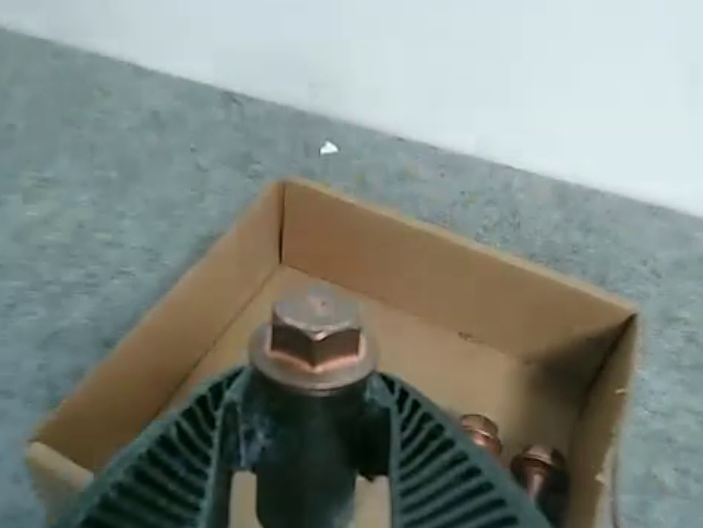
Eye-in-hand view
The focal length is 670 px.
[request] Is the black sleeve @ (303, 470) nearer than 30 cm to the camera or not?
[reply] yes
